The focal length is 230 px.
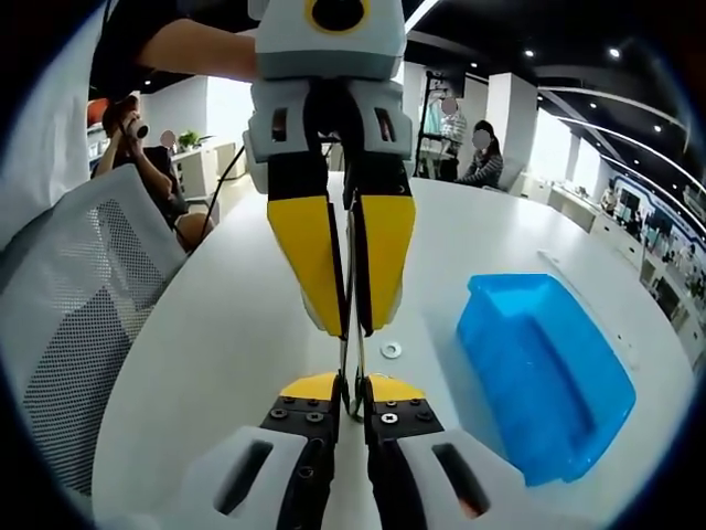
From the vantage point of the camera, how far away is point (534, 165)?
323.9 cm

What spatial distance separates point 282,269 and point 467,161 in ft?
9.463

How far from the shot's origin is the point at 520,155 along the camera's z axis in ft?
9.813

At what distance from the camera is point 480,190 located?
2.264 ft

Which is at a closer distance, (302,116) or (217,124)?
(302,116)

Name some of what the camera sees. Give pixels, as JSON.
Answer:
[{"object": "container", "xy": [546, 377]}]

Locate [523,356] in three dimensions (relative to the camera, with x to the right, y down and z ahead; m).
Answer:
(0.100, 0.050, 0.104)

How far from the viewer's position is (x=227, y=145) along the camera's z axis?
10.128 feet

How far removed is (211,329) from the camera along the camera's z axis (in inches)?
6.55

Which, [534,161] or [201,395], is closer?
[201,395]

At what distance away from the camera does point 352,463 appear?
0.098m

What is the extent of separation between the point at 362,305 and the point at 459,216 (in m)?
0.419

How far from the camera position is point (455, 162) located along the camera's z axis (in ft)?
7.016

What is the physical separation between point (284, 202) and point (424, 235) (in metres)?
0.295

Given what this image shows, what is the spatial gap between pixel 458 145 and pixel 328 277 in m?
2.498

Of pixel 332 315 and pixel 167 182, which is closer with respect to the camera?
pixel 332 315

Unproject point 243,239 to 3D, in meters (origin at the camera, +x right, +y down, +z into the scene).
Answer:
(-0.152, -0.043, 0.294)

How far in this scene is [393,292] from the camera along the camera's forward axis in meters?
0.075
